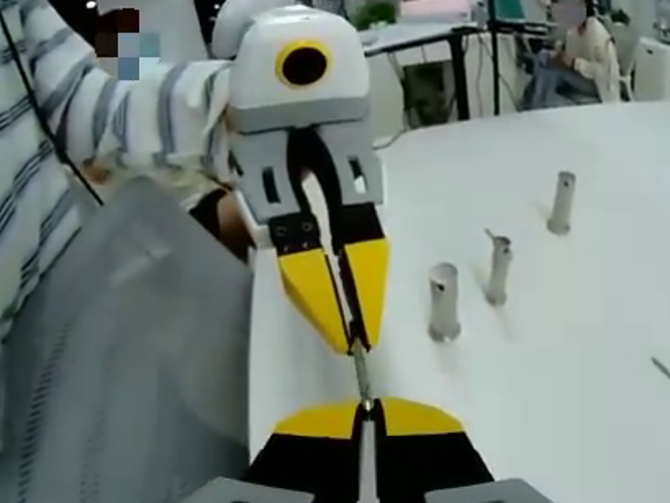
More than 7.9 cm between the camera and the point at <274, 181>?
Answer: yep
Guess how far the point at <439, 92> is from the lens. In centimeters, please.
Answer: 228.3 cm
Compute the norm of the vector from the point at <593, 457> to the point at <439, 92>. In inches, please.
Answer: 101.4 in
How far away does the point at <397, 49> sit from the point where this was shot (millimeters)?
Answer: 573 mm
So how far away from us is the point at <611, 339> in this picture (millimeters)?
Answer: 203 mm
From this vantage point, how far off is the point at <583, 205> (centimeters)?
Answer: 33.1 cm
